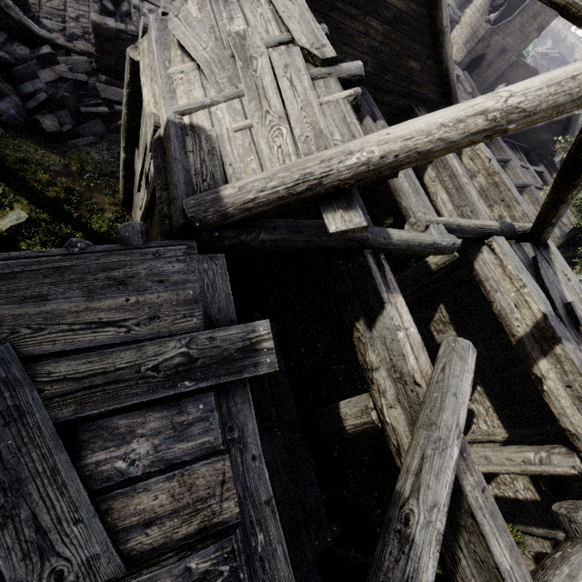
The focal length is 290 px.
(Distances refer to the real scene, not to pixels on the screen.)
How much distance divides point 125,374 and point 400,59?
8.80 meters

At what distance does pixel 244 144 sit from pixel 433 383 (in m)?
3.76

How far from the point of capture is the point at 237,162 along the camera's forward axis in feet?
11.8

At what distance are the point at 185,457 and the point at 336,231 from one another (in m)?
2.53

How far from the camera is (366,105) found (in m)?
6.76

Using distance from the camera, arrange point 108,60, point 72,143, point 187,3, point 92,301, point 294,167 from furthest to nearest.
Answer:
point 108,60
point 72,143
point 187,3
point 294,167
point 92,301

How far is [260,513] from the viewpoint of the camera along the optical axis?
228 cm

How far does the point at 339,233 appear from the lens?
324 centimetres

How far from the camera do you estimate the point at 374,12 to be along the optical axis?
604cm

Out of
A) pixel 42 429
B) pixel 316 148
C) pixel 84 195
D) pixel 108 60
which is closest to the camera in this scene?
pixel 42 429

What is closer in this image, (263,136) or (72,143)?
(263,136)

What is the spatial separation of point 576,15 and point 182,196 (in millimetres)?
5114

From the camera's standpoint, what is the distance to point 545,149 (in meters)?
24.0

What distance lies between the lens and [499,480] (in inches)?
357

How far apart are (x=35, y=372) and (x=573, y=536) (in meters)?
6.29

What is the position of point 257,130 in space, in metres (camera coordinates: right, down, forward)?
(-0.41, -2.00, 3.63)

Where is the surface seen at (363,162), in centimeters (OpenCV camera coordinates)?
(75, -134, 302)

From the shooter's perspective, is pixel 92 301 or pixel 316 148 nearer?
pixel 92 301

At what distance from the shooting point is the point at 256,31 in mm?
4117

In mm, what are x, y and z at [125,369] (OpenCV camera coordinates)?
(-1324, 631, 2334)

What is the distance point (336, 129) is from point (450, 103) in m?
7.04

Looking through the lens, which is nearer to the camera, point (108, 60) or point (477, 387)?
point (477, 387)

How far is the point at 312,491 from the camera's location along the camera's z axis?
530cm
